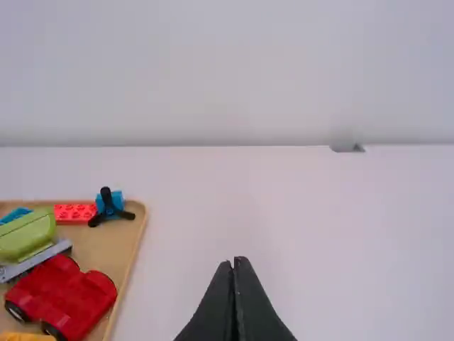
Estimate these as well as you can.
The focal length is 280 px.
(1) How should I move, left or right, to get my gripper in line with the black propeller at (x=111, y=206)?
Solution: Left
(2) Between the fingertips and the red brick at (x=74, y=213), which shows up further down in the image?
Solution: The fingertips
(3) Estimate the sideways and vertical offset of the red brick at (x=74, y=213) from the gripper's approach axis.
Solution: Left by 21.3 cm, down by 13.7 cm
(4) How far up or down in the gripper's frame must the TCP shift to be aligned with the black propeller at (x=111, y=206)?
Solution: Down by 12.6 cm
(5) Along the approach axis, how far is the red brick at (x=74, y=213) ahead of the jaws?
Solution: About 23.6 cm
